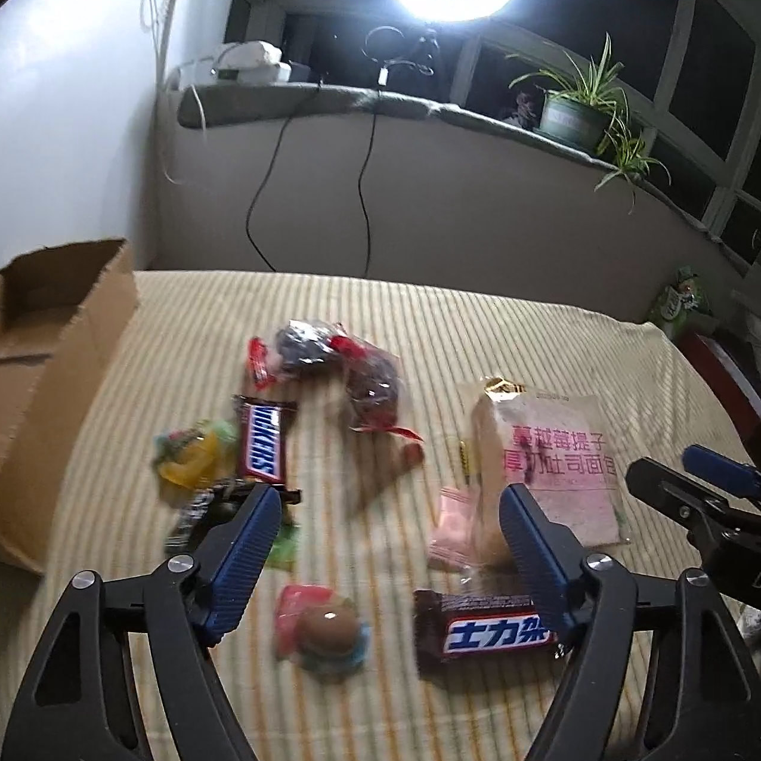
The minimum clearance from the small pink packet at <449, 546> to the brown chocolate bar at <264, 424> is 7.9 cm.
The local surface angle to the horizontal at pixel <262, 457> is 4 degrees.
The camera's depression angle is 43 degrees.
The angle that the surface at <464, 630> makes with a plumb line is 80 degrees.
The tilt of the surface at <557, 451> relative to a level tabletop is 12 degrees.
